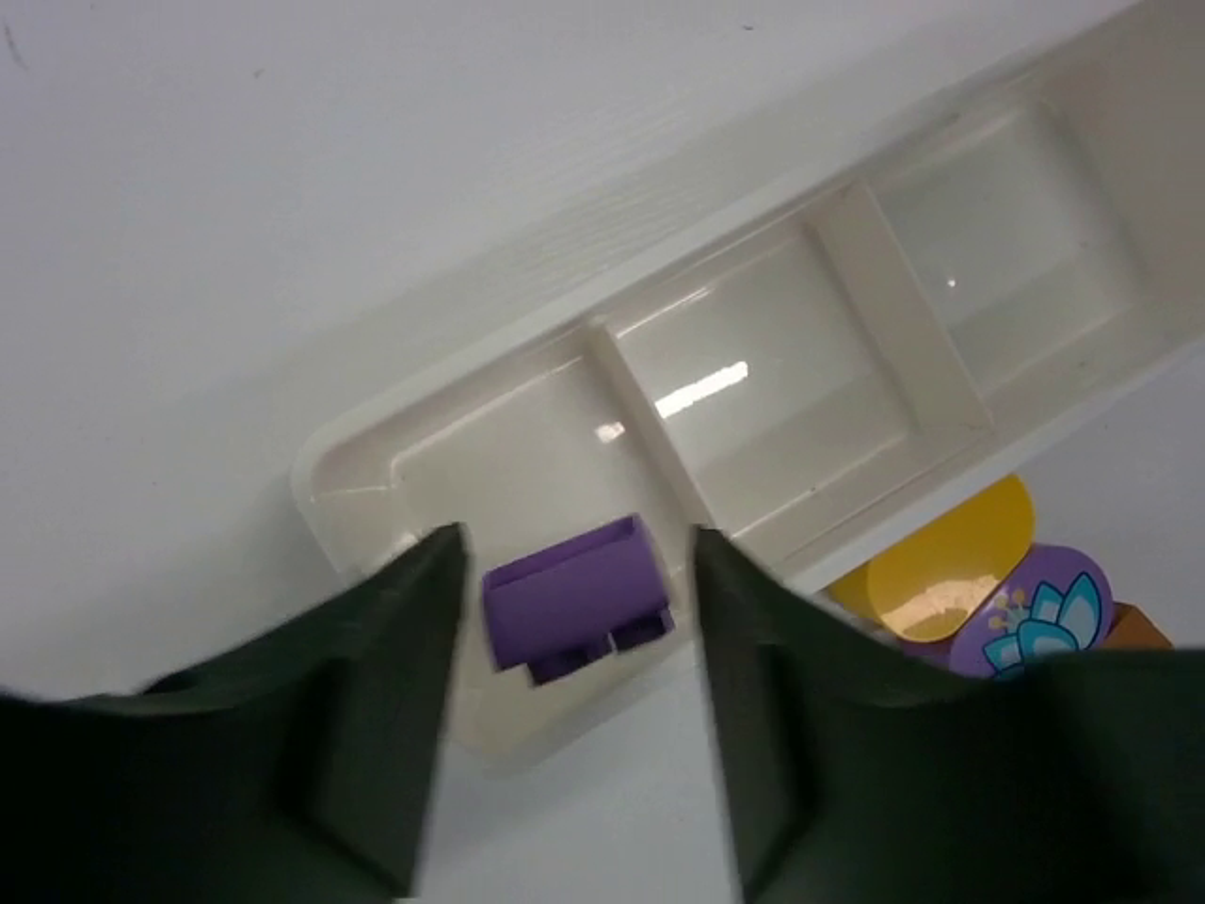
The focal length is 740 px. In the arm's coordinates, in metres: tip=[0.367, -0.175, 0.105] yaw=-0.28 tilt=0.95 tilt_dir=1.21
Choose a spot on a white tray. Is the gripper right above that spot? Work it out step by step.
White tray: pixel (835, 371)
Going straight down, the gripper lands at: (559, 532)
Error right in the image ≈ 0.093 m
Error up in the image ≈ 0.052 m
Image right, in the arm's axes = (cos(yaw), sin(yaw)) = (cos(-0.28), sin(-0.28)) = (0.961, -0.276)
Image up, in the arm's axes = (-sin(yaw), cos(yaw)) = (0.276, 0.961)
Move = error right × image right + error up × image up = 0.093 × (0.961, -0.276) + 0.052 × (0.276, 0.961) = (0.104, 0.024) m
Goal = tip + move = (0.367, -0.175) + (0.104, 0.024) = (0.471, -0.151) m
Distance to move = √(0.104² + 0.024²) = 0.107 m
Lined up (within 0.02 m)? 0.107 ≥ 0.02, so no
